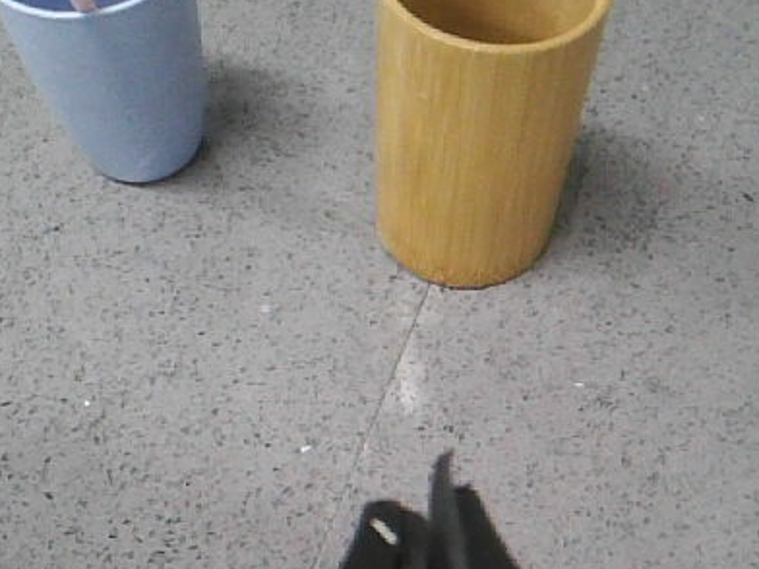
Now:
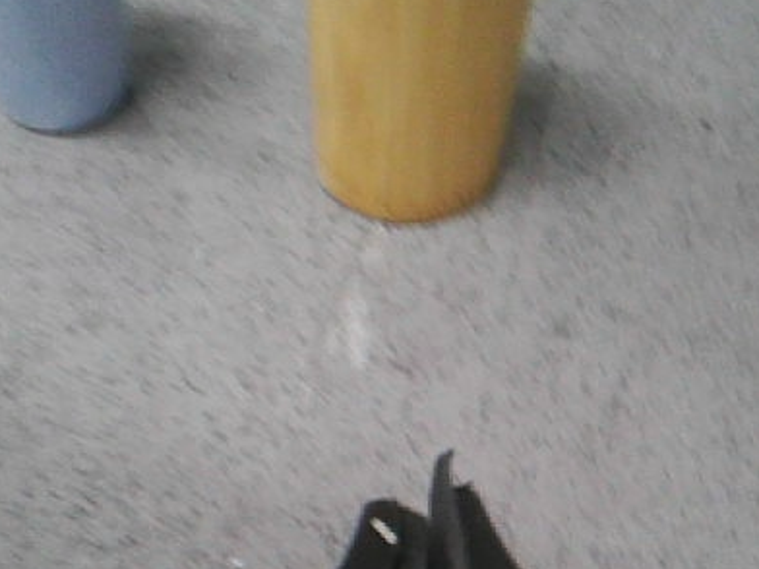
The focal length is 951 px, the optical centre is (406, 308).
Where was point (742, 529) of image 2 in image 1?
out of view
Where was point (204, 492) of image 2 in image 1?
[271, 544]
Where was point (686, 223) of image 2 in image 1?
[727, 298]
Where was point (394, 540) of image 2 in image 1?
on the gripper
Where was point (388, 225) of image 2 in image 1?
[443, 289]
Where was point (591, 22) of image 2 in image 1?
[644, 88]
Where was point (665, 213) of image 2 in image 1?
[707, 288]
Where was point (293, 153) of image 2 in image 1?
[357, 213]
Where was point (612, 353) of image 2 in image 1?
[652, 426]
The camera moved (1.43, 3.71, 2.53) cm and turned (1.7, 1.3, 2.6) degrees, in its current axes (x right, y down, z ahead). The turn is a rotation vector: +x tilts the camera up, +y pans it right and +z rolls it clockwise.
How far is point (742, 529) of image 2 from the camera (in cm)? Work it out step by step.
In image 1: out of view, so can't triangulate
Estimated depth: about 31.6 cm
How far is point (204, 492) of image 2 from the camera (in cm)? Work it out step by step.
In image 1: (271, 544)
Lens distortion: small
Corrected for the turn = (271, 544) rotated by (-1.7, -1.3, -2.6) degrees = (259, 581)
Parallax in y = 581 - 492 = 89 px
Pixels from centre = 581 - 308 = 273 px
Depth = (focal length * move down - pixels from centre * move ahead) / parallax = (951 * 3.71 - 273 * 2.53) / 89 = (3528.21 - 690.69) / 89 = 2837.52 / 89 = 31.9 cm
